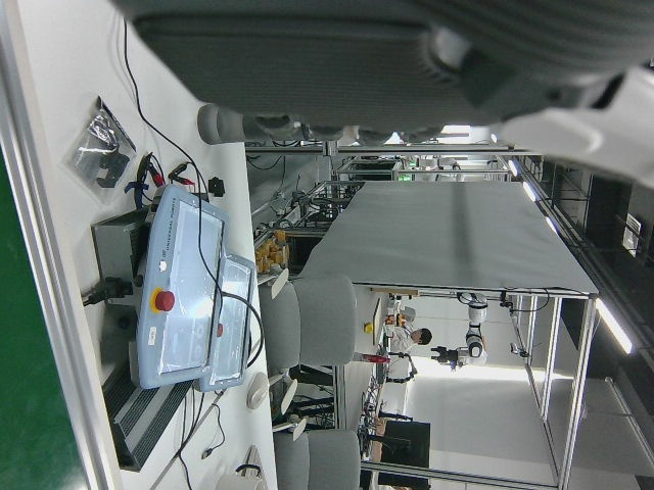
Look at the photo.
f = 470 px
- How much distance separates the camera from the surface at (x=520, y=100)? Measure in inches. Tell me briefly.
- The estimated depth of the surface at (x=520, y=100) from the camera is 3.3 in.
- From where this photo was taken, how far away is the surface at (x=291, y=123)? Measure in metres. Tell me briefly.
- In camera coordinates, the surface at (x=291, y=123) has a depth of 0.132 m.
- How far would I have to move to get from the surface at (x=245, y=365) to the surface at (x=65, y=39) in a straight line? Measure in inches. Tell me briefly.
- The surface at (x=65, y=39) lies at a distance from the surface at (x=245, y=365) of about 28.2 in.
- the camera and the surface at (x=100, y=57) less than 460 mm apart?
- Nope
